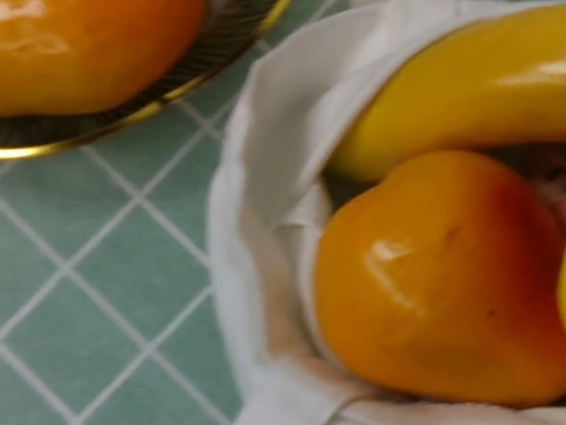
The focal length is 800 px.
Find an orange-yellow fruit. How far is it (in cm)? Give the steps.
Position in the image: (439, 255)
Opposite edges: (420, 156), (461, 400)
Apparent span = sqrt((461 - 420)^2 + (400 - 156)^2) = 247 px
Real span: about 7.7 cm
Distance = focal length * real span / apparent span = 800 * 7.7 / 247 = 24.9 cm
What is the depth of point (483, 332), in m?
0.238
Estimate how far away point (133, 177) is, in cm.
31.7
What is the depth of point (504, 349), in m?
0.241
